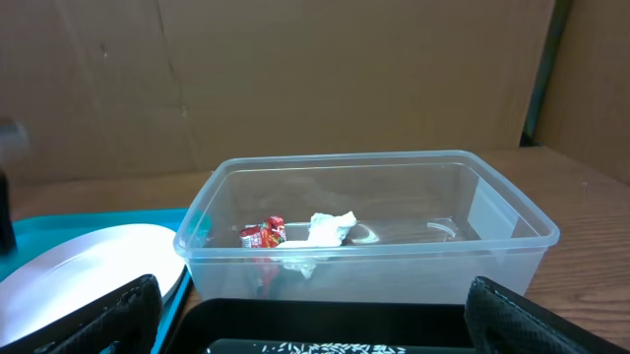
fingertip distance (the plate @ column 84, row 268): 39 centimeters
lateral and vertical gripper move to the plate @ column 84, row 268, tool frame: left 27 centimeters, then down 18 centimeters
